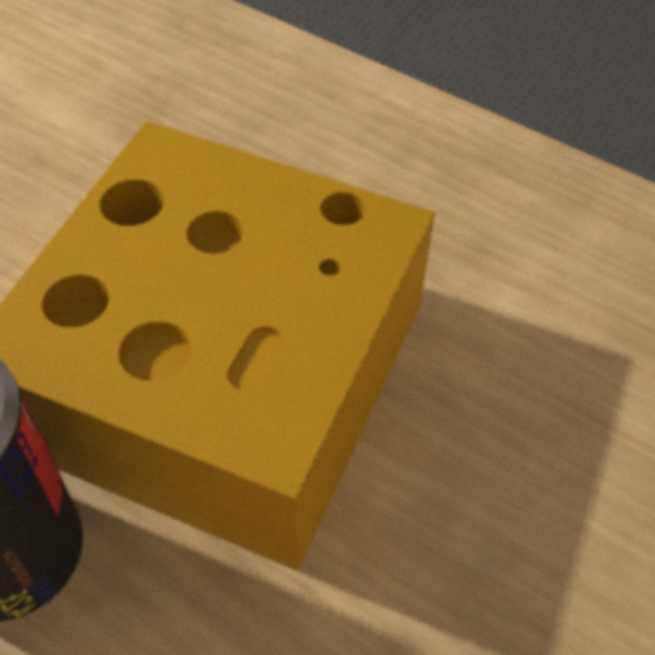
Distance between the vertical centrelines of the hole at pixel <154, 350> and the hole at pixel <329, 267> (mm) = 86
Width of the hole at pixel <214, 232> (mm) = 26
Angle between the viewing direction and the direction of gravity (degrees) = 35
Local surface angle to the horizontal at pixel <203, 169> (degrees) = 0
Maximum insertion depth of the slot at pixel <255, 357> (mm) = 4
